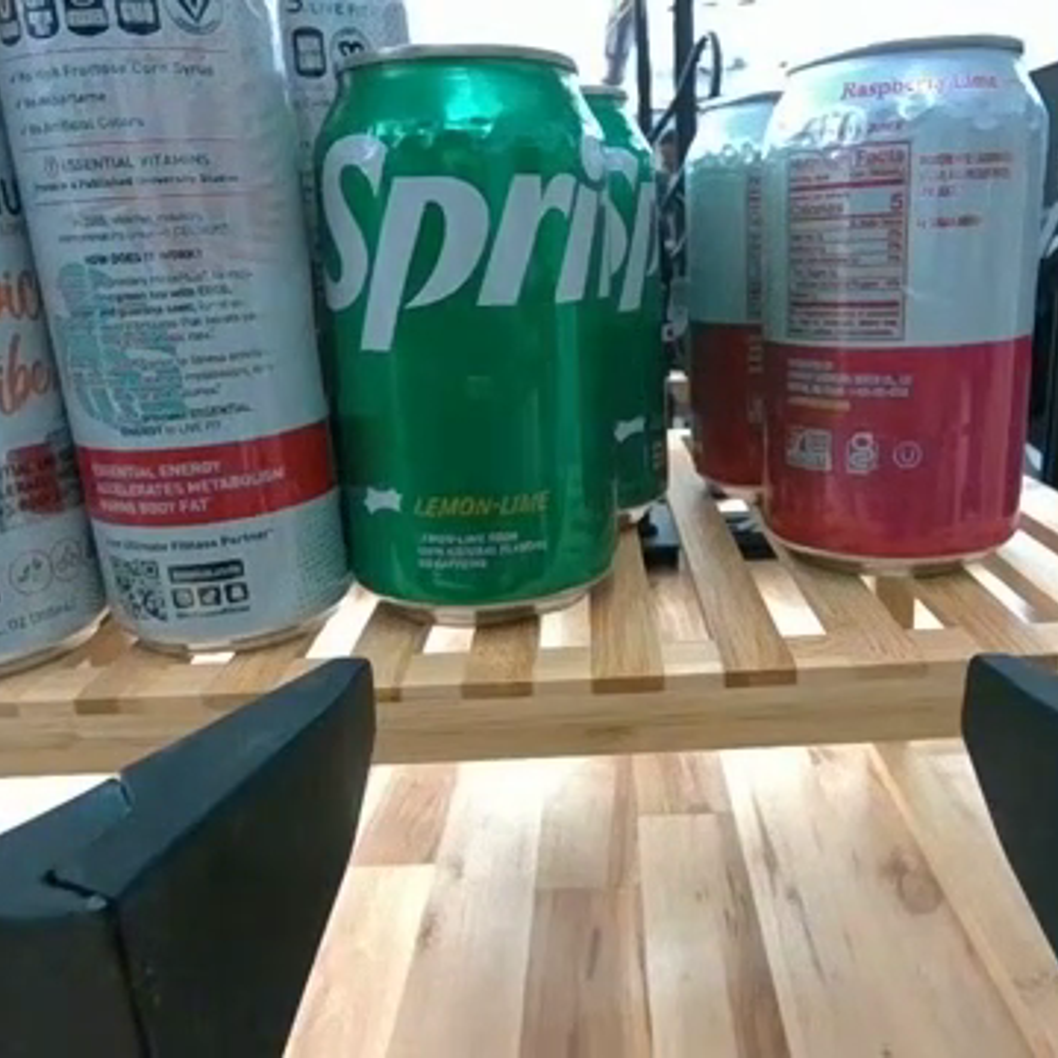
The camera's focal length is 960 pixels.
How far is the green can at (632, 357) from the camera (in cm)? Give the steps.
True size ≈ 12.2 cm
Opposite edges: (617, 90), (641, 516)
Size in pixels = √((641 − 617)² + (516 − 90)²) = 427 px
Distance from the camera = focal length × true size ÷ size in pixels = 960 × 12.2 ÷ 427 = 27.4 cm
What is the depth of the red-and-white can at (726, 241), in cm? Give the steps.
True size ≈ 12.0 cm
Opposite edges: (717, 485), (732, 101)
Size in pixels = √((732 − 717)² + (485 − 101)²) = 384 px
Distance from the camera = focal length × true size ÷ size in pixels = 960 × 12.0 ÷ 384 = 30.0 cm
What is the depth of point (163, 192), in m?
0.18
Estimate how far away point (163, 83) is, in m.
0.18
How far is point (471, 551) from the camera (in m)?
0.21
